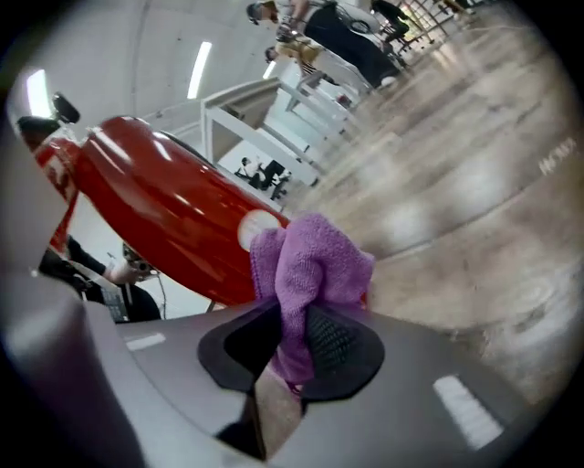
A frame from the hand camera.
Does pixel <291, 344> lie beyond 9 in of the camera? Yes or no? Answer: no
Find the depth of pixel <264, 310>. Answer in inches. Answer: About 3.2 in.
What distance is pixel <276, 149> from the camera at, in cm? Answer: 64.9 cm from the camera.
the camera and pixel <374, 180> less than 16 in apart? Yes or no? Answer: yes
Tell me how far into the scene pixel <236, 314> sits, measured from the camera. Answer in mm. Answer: About 69 mm.
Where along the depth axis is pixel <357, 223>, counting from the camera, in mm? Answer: Around 259 mm.
